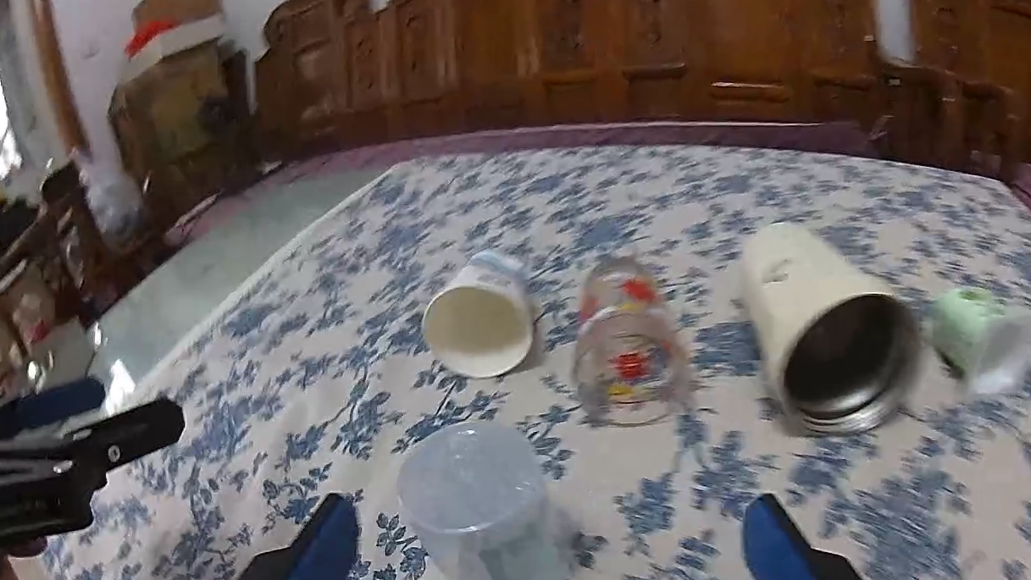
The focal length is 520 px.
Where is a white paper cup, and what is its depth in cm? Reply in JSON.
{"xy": [479, 323], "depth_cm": 34.3}
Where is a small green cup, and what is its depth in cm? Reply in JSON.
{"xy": [978, 335], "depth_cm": 24.1}
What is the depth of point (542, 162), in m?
0.709
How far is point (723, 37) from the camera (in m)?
1.087
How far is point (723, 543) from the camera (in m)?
0.232
